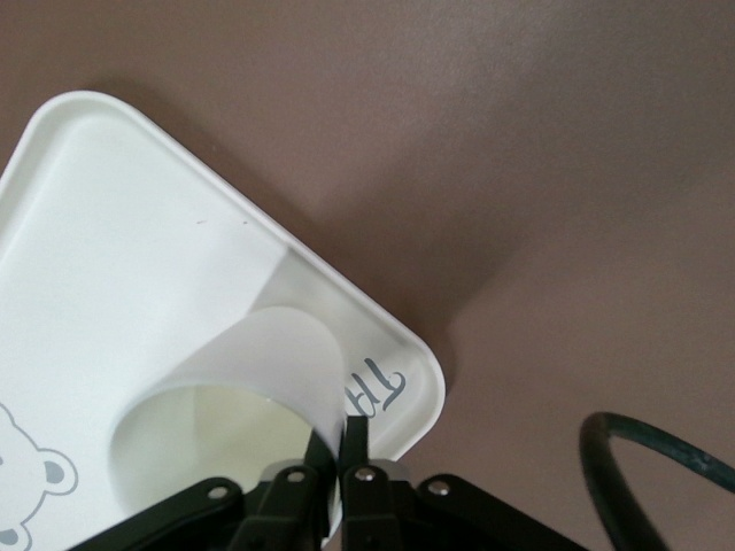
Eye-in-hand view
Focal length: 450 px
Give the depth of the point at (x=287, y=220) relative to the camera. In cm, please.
20.0 centimeters
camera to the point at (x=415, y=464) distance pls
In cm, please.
22.9 centimeters
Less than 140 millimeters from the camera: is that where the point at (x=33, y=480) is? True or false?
false
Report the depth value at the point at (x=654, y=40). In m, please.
0.167 meters
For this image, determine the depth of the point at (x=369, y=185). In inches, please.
7.6 inches
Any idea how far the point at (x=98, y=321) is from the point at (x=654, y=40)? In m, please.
0.275 meters
